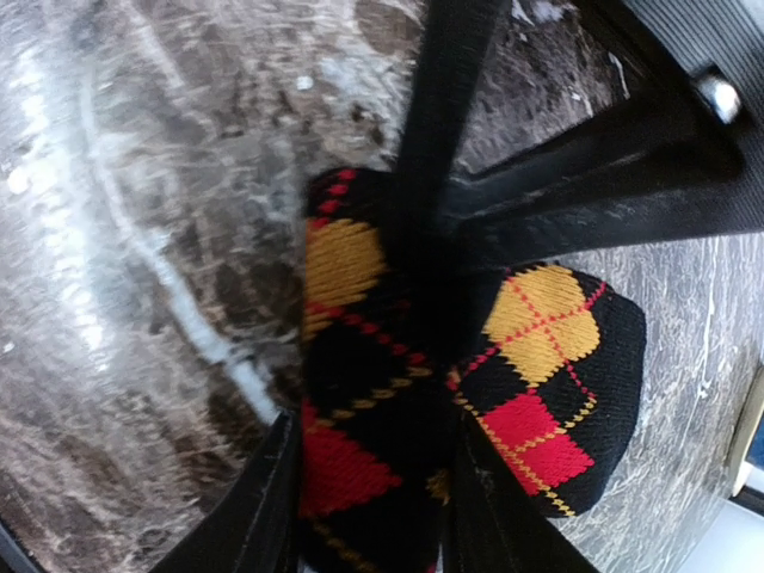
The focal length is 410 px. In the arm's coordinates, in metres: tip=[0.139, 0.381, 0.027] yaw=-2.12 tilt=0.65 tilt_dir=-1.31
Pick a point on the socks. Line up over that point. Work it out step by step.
Socks: at (543, 358)
Going straight down, the gripper lands at: (375, 433)
Offset right in the picture ≈ 0.053 m
Offset up in the picture ≈ 0.007 m
Picture right, in the arm's axes = (cos(yaw), sin(yaw)) = (cos(-2.12), sin(-2.12)) = (-0.522, -0.853)
Picture up, in the arm's axes = (-sin(yaw), cos(yaw)) = (0.853, -0.522)
Move = offset right * picture right + offset up * picture up = 0.053 * (-0.522, -0.853) + 0.007 * (0.853, -0.522) = (-0.022, -0.049) m
Goal = tip + move = (0.139, 0.381) + (-0.022, -0.049) = (0.117, 0.332) m
Distance to move = sqrt((-0.022)^2 + (-0.049)^2) = 0.054 m
Already lined up (within 0.02 m)? 0.054 >= 0.02, so no
